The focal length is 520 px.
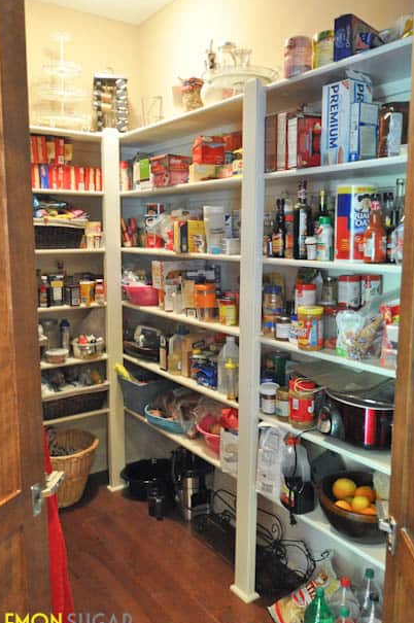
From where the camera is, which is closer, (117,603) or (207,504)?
(117,603)

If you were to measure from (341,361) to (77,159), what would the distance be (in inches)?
87.5

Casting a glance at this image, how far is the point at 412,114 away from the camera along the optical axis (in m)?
0.92

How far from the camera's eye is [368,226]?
5.54 ft

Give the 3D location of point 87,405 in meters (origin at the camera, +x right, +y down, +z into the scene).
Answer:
(-0.74, 0.58, 3.22)

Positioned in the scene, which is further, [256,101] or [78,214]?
[78,214]

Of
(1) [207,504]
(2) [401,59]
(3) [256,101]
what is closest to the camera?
(2) [401,59]

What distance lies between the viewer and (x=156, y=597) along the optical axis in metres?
2.30

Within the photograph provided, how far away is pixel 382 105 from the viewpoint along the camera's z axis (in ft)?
5.60

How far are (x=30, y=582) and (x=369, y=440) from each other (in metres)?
1.09

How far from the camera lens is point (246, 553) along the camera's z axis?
2281 mm

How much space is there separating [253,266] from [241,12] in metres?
1.32

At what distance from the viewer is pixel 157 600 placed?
2.28 metres

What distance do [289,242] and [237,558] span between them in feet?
4.66

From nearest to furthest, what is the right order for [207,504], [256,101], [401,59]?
[401,59]
[256,101]
[207,504]

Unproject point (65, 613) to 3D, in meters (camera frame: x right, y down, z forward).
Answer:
(-0.48, 1.02, 1.77)

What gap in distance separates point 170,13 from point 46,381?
226 cm

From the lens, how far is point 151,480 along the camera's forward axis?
308 centimetres

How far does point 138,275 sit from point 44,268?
1.88 ft

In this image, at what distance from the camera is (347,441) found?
1773 mm

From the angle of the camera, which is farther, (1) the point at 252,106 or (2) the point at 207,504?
(2) the point at 207,504

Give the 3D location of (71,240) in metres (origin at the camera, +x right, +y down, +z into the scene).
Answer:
(-0.77, -0.41, 2.99)

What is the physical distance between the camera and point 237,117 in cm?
245
